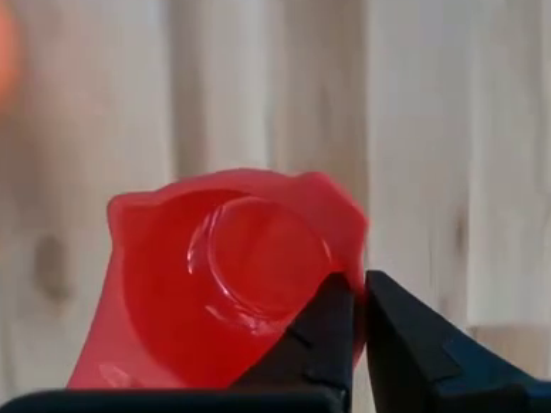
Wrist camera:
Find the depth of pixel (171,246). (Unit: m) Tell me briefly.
The camera sees pixel (171,246) at a depth of 0.119 m.
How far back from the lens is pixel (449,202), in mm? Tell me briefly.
From the viewpoint of this photo, pixel (449,202) is 196 mm away.
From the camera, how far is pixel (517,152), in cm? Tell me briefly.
In camera coordinates, pixel (517,152) has a depth of 18.9 cm.
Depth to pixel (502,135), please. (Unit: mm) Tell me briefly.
Pixel (502,135) has a depth from the camera of 189 mm.
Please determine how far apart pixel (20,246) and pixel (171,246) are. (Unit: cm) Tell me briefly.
A straight line from pixel (20,246) to pixel (171,246) would be 14.8 cm long.
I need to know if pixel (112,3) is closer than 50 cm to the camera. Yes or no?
Yes.
